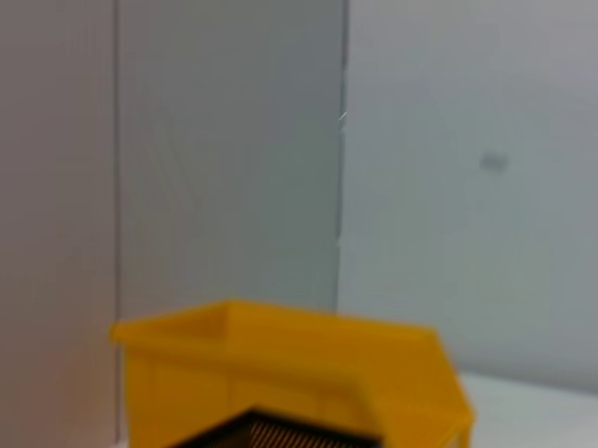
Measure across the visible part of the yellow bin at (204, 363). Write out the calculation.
Real size: about 23.2 cm
Edges: (125, 387), (468, 437)
Apparent size = sqrt((468 - 125)^2 + (437 - 387)^2) = 347 px
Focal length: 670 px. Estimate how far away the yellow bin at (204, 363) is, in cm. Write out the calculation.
Distance from the camera = focal length * real size / apparent size = 670 * 23.2 / 347 = 44.8 cm
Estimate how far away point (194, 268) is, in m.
0.61
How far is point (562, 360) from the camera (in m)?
0.80
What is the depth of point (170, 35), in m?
0.56
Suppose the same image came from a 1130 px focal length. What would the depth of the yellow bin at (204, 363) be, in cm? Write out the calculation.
Distance from the camera = focal length * real size / apparent size = 1130 * 23.2 / 347 = 75.6 cm
